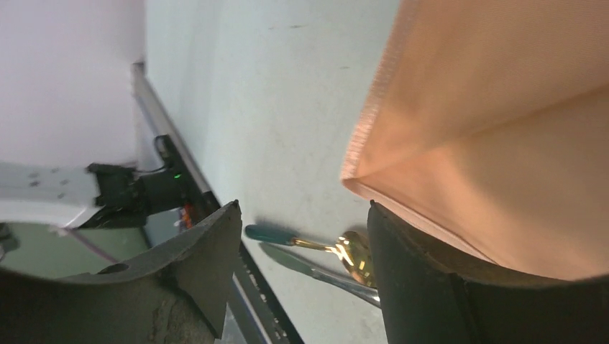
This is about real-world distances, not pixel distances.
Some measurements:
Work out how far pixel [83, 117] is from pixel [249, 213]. roughly 52.2 centimeters
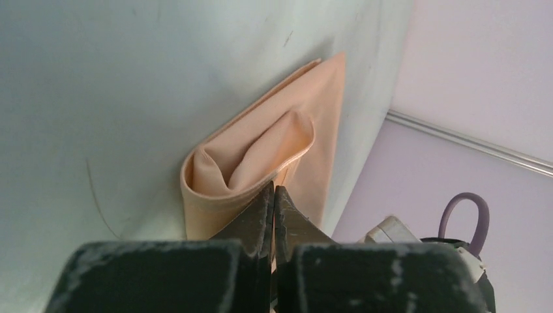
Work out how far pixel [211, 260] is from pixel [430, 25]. roughly 62.2 centimeters
